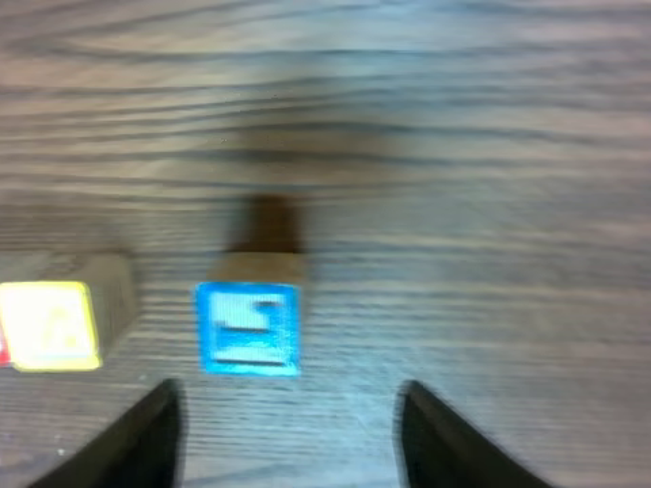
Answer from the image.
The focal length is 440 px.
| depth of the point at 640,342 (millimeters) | 158 |
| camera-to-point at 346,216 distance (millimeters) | 149 |
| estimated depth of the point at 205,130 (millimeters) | 142 |
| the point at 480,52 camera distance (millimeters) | 135 |
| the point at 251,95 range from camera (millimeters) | 139 |
